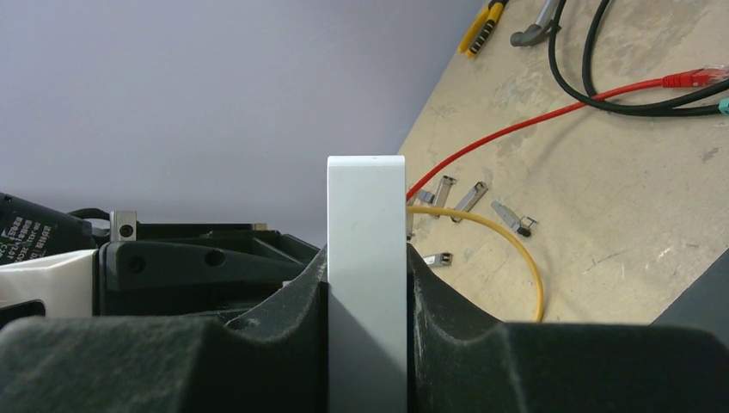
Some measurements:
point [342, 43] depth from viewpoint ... 648 millimeters
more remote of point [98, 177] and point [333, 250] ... point [98, 177]
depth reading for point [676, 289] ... 234 millimeters
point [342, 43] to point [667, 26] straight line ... 475 millimeters
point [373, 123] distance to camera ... 723 millimeters
